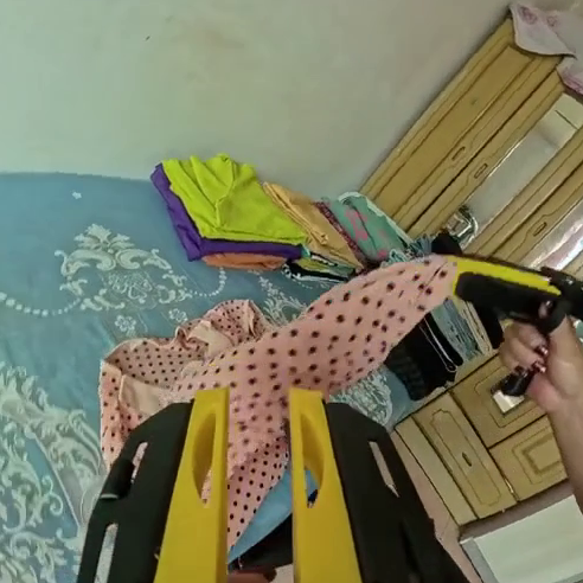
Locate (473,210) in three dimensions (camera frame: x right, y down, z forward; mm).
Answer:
(953, -486, 1674)

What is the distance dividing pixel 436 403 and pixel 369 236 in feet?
3.360

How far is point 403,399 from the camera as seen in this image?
0.942 metres

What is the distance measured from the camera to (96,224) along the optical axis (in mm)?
744

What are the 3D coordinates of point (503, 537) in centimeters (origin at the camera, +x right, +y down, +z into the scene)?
(136.2, 133.5, 139.8)

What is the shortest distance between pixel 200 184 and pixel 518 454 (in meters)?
1.940

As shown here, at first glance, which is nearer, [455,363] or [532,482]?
[455,363]

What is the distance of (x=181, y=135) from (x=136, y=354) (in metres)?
0.847

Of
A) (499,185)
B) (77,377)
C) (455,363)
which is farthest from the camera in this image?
(499,185)

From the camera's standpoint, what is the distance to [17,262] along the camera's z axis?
0.521 meters

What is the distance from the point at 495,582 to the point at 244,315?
7.780 ft

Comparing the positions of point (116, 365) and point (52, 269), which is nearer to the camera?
point (116, 365)

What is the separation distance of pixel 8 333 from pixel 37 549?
0.333m

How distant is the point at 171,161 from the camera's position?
3.175 feet

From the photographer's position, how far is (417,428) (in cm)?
178.4

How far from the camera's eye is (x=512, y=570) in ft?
4.332

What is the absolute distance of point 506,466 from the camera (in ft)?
4.838

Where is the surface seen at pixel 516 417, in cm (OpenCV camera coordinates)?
(121.0, 56.1, 145.5)

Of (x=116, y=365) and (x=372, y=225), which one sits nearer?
(x=116, y=365)

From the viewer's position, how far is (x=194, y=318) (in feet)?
2.252

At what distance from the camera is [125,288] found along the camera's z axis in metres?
0.632

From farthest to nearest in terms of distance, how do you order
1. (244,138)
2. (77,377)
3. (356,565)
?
(244,138) > (77,377) > (356,565)

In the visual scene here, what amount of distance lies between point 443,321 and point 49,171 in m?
1.228
